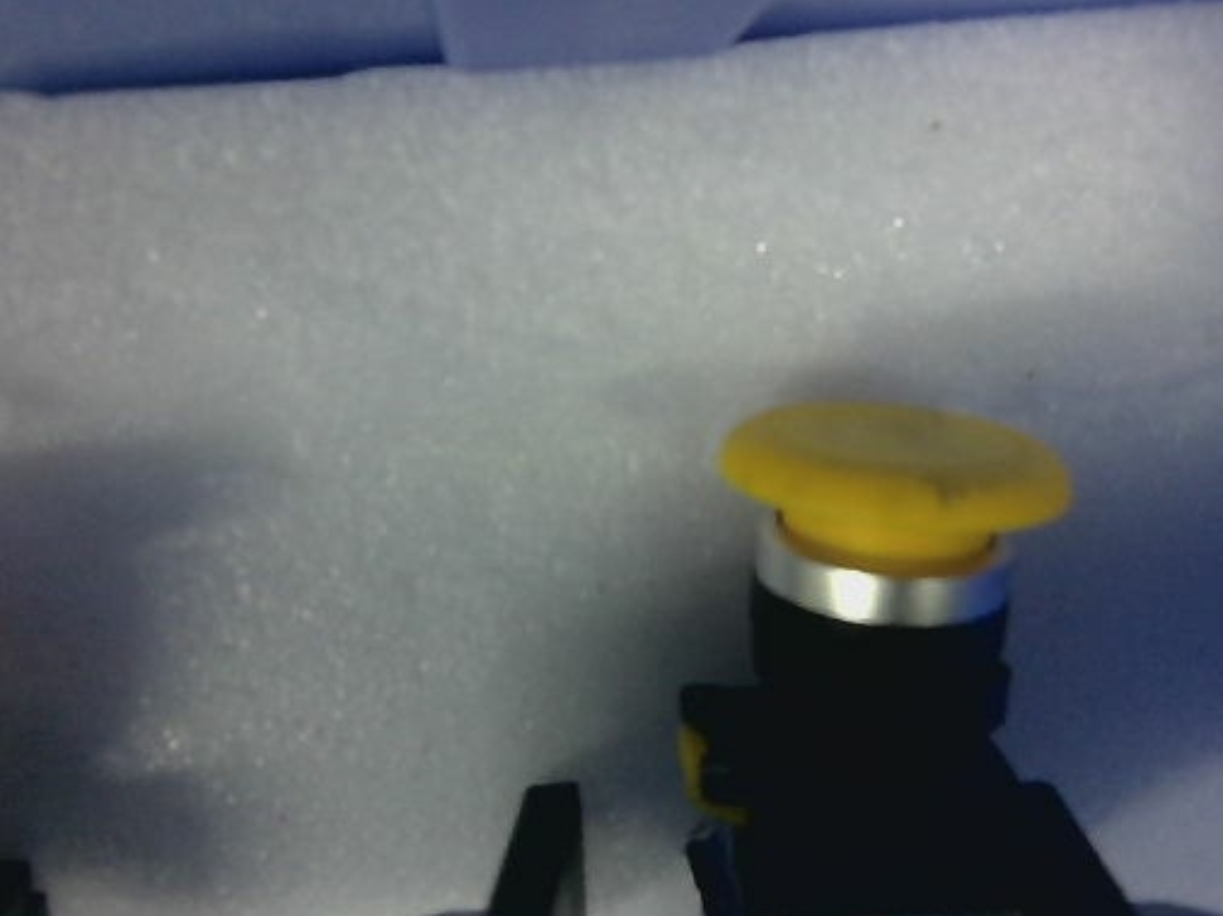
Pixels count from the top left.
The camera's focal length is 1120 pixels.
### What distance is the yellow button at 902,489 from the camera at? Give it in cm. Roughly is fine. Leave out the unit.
11

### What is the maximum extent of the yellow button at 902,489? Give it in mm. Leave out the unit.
37

